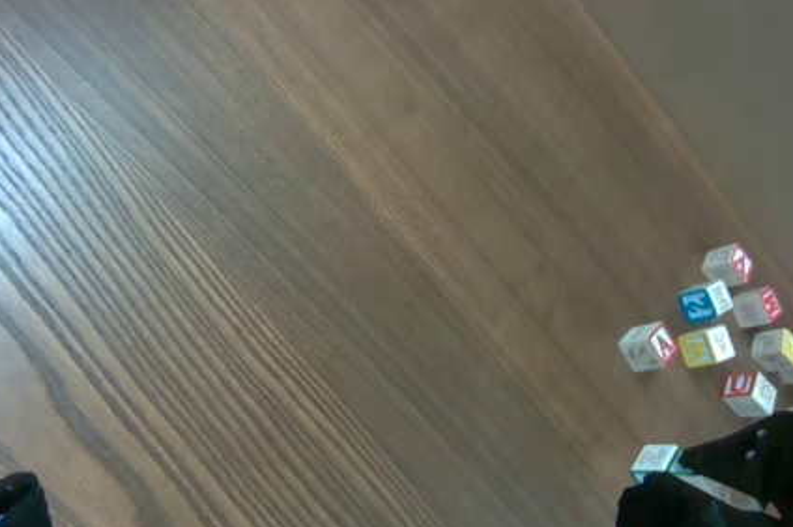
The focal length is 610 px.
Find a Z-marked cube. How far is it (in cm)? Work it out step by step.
Location: (646, 344)
Endpoints: (626, 358), (670, 336)
Apparent size = sqrt((670 - 626)^2 + (358 - 336)^2) = 49 px
Actual size ≈ 3.9 cm
Distance from the camera = focal length * actual size / apparent size = 610 * 3.9 / 49 = 48.6 cm
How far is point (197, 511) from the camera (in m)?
0.333
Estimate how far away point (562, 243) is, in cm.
52.0
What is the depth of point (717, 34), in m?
0.574
